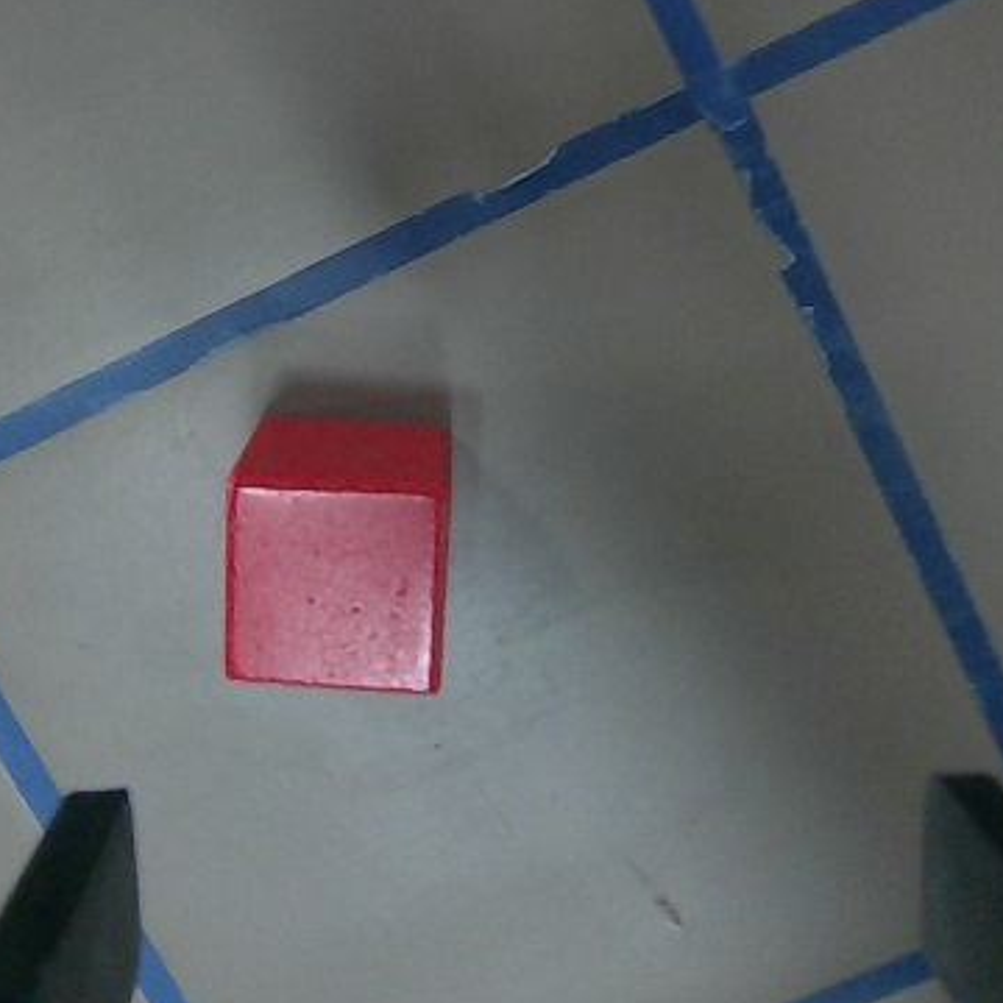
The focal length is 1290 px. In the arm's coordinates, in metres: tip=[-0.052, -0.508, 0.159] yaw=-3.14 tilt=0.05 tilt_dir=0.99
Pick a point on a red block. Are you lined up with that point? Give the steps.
Red block: at (335, 502)
Going straight down, the gripper lands at: (493, 468)
Offset right in the picture ≈ -0.035 m
Offset up in the picture ≈ 0.006 m, after correcting for the viewing angle (in raw pixels, the point is below the landing spot)
Picture right, in the arm's axes = (cos(yaw), sin(yaw)) = (cos(-3.14), sin(-3.14)) = (-1.000, -0.002)
Picture up, in the arm's axes = (-sin(yaw), cos(yaw)) = (0.002, -1.000)
Move = offset right × picture right + offset up × picture up = -0.035 × (-1.000, -0.002) + 0.006 × (0.002, -1.000) = (0.035, -0.006) m
Target = tip + move = (-0.052, -0.508) + (0.035, -0.006) = (-0.017, -0.514) m
Distance to move = √(0.035² + (-0.006)²) = 0.036 m
Lined up (within 0.02 m)? 0.036 ≥ 0.02, so no
